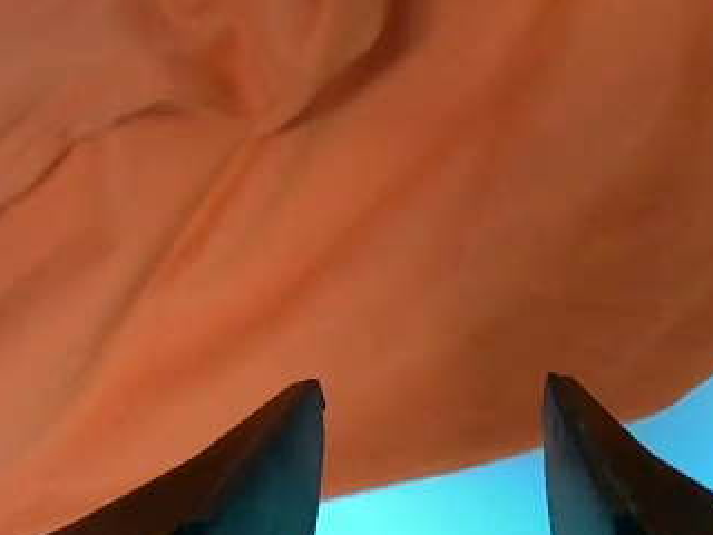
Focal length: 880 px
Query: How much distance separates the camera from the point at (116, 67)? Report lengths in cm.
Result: About 21.5 centimeters.
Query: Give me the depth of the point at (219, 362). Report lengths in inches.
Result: About 9.7 inches.
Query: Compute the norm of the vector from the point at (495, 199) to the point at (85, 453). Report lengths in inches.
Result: About 6.2 inches.
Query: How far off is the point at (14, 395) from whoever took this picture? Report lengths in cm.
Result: About 27.6 centimeters.
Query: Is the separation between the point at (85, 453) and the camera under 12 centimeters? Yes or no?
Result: No.
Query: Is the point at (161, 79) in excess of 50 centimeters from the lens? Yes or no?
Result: No.
